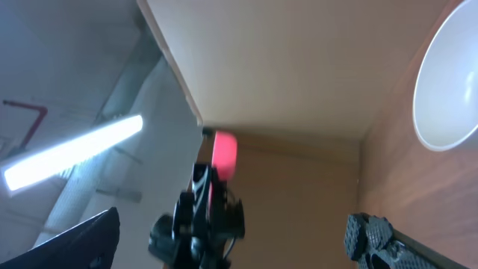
Measured at the fingertips, my distance to the white bowl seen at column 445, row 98 is 380 mm.
